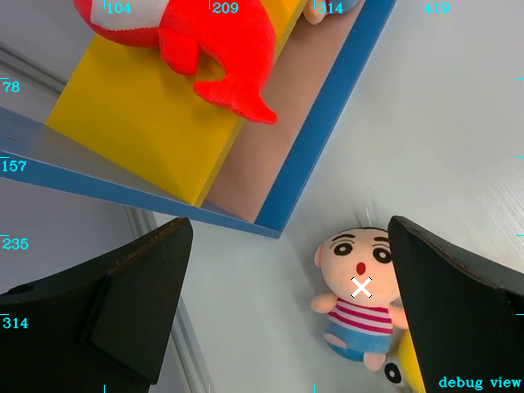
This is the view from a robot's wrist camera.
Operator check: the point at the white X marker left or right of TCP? right
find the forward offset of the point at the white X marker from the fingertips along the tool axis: ~8.8 centimeters
